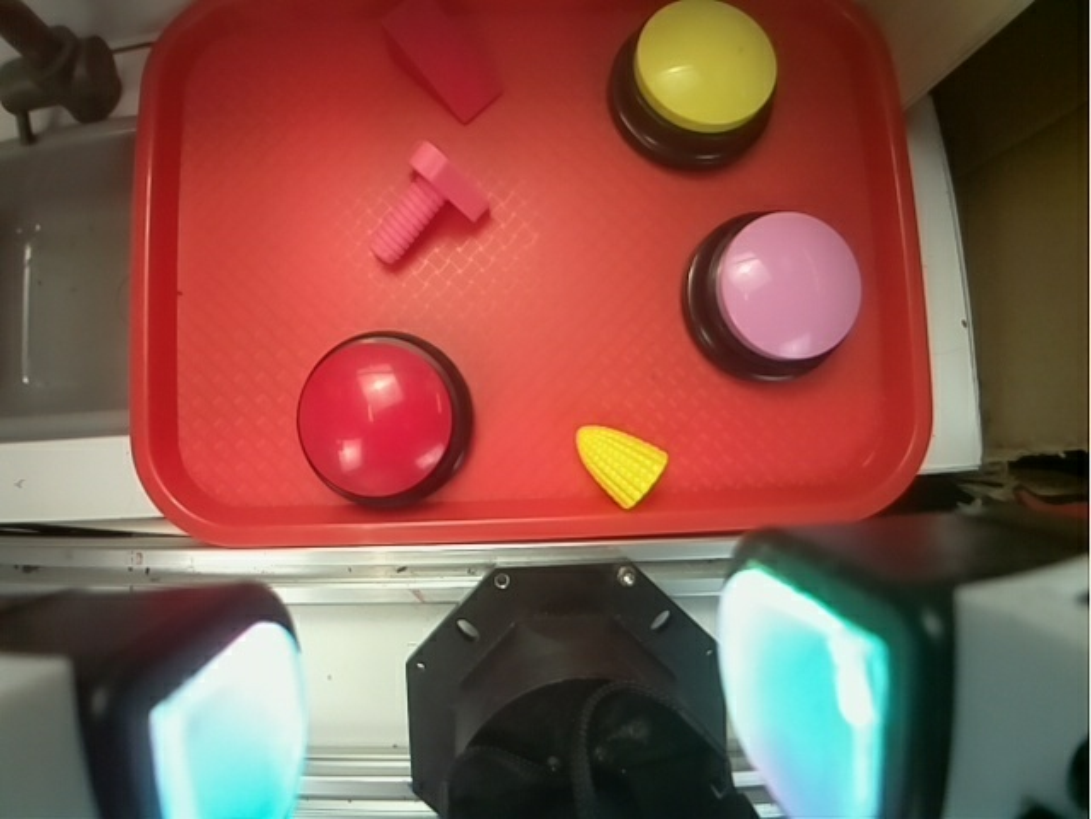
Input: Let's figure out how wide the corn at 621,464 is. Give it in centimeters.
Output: The corn at 621,464: about 2.9 centimeters.
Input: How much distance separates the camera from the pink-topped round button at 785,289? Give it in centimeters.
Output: That's 26.8 centimeters.
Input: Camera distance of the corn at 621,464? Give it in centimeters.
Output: About 27.1 centimeters.
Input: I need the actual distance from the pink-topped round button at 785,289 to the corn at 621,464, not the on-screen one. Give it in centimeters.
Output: Looks like 11.6 centimeters.
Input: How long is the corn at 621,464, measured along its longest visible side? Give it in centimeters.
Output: It comes to about 4.5 centimeters.
